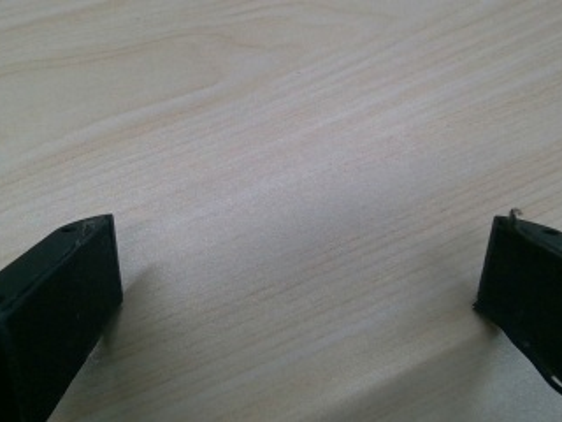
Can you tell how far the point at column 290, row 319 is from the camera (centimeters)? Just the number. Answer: 9.8
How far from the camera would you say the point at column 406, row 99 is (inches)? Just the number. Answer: 5.1
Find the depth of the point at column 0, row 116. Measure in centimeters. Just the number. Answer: 12.5
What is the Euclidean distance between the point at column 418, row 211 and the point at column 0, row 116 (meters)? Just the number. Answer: 0.140
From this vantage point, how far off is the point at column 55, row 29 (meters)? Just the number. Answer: 0.145
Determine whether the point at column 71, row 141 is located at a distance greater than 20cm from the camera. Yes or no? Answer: No
